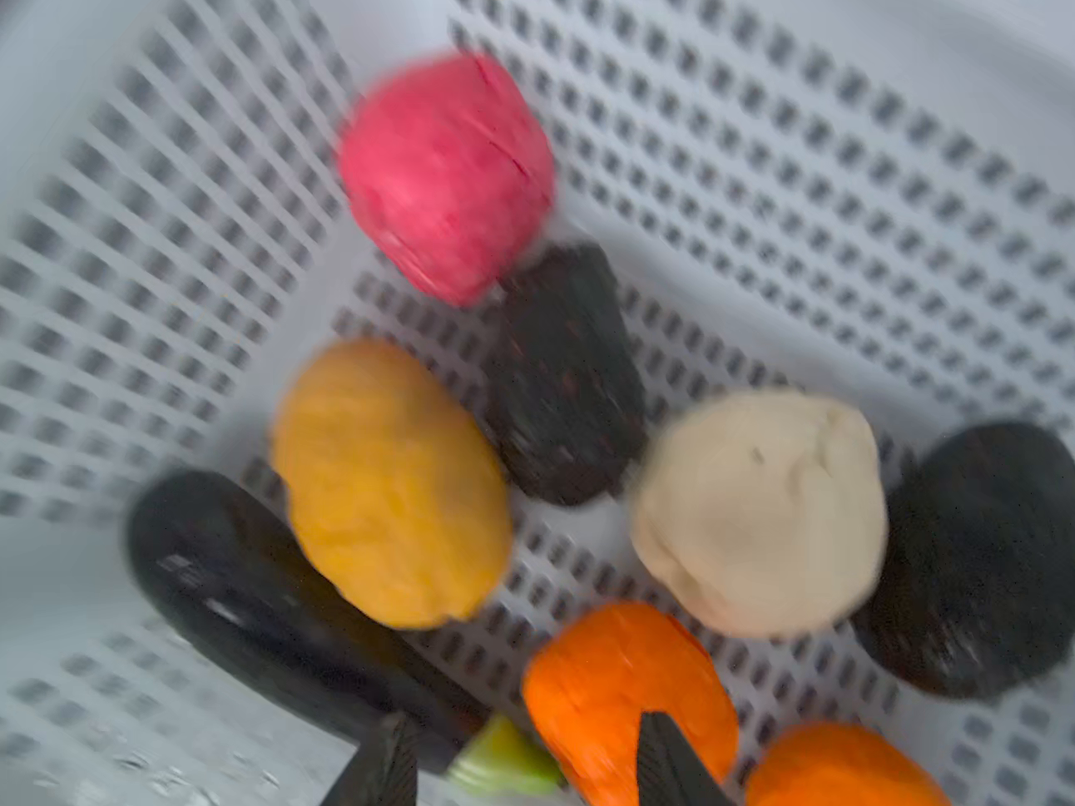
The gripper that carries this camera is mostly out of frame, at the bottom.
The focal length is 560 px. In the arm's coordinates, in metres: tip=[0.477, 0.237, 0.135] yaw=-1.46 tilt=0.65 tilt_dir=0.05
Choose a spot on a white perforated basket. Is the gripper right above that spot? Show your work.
White perforated basket: at (913, 217)
Spot straight below the gripper: (505, 637)
Offset right in the image ≈ 0.114 m
Offset up in the image ≈ 0.117 m
Image right, in the arm's axes = (cos(yaw), sin(yaw)) = (cos(-1.46), sin(-1.46)) = (0.111, -0.994)
Image up, in the arm's axes = (-sin(yaw), cos(yaw)) = (0.994, 0.111)
Move = offset right * image right + offset up * image up = 0.114 * (0.111, -0.994) + 0.117 * (0.994, 0.111) = (0.129, -0.100) m
New position = tip + move = (0.477, 0.237) + (0.129, -0.100) = (0.606, 0.137) m
Length of the move = sqrt(0.129^2 + (-0.100)^2) = 0.163 m
Lined up (within 0.02 m)? 0.163 >= 0.02, so no
